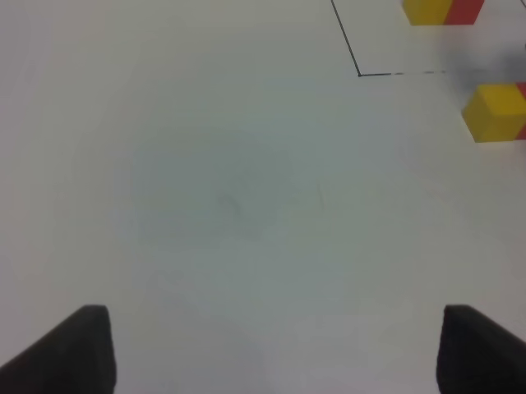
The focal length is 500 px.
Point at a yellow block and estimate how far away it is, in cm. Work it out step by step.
Pixel: (493, 111)
Endpoints: (493, 83), (495, 141)
Apparent size = sqrt((495 - 493)^2 + (141 - 83)^2) = 58 px
True size: about 5.4 cm
Depth = focal length * true size / apparent size = 500 * 5.4 / 58 = 46.6 cm
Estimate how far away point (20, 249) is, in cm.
40.7
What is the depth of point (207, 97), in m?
0.511
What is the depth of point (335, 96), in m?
0.516
